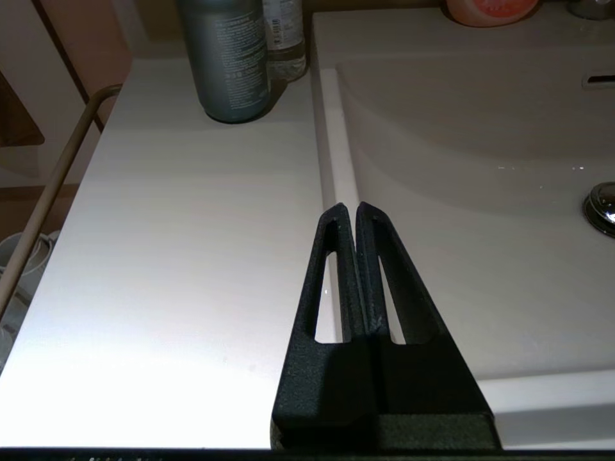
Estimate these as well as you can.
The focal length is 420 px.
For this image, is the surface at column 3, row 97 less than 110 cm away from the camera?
Yes
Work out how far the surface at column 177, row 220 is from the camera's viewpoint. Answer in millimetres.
About 343 mm.
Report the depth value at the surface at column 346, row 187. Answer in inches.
Estimated at 11.2 in.
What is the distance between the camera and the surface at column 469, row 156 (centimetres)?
Depth: 45.7 cm.
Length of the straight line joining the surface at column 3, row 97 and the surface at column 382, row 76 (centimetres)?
I'd say 48.3 cm.
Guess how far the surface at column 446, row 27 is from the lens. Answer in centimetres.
43.8 cm or so.
